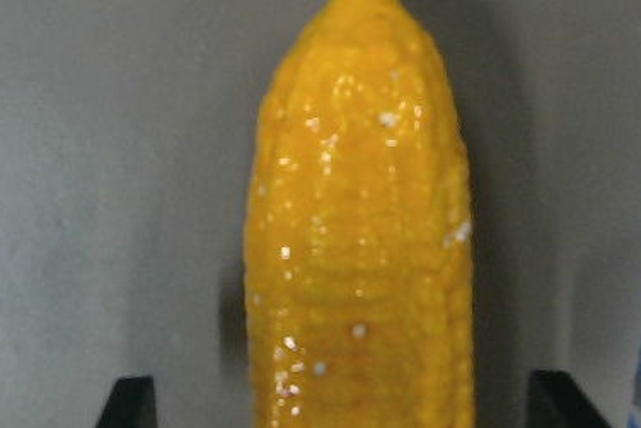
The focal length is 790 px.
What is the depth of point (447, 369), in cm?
12.6
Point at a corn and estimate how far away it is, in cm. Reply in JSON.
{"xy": [357, 220], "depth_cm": 12.3}
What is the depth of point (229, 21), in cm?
15.3
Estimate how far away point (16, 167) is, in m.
0.16
